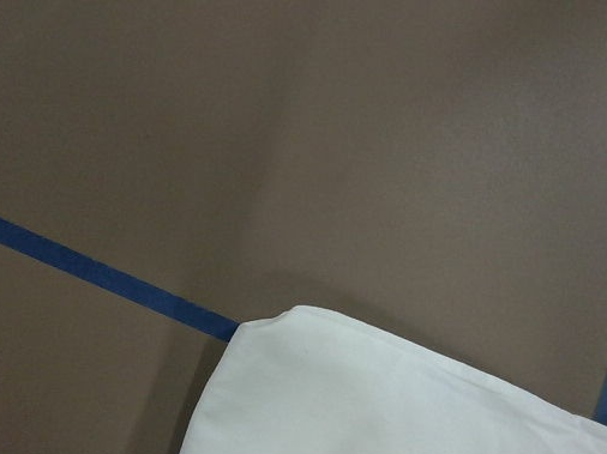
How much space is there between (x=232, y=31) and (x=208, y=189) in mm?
77

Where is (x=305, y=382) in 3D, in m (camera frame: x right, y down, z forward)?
(0.001, 0.070, 0.246)

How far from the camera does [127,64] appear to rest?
0.845ft

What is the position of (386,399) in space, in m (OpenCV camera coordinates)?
(0.038, 0.079, 0.253)

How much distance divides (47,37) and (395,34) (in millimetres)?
165

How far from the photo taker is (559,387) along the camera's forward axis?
0.926 feet

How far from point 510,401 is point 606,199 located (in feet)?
0.39

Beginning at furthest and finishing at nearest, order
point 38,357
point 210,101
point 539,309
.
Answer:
point 539,309
point 210,101
point 38,357

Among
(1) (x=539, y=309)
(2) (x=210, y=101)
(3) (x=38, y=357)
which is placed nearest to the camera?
(3) (x=38, y=357)

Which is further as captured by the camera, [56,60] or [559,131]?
[559,131]

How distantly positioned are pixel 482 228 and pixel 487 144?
0.142 ft

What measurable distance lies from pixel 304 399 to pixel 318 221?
0.272 feet

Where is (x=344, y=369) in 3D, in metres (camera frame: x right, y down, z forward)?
(0.019, 0.064, 0.249)

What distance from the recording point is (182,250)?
9.94 inches

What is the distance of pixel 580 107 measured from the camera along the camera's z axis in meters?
0.30

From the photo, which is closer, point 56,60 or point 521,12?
point 56,60

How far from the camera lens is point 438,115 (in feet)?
0.94

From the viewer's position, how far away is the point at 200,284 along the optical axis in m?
0.25

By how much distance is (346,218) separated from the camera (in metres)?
0.27

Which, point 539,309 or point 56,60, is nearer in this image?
point 56,60

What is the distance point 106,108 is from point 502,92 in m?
0.20

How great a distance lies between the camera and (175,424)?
243mm

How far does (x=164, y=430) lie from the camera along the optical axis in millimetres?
241
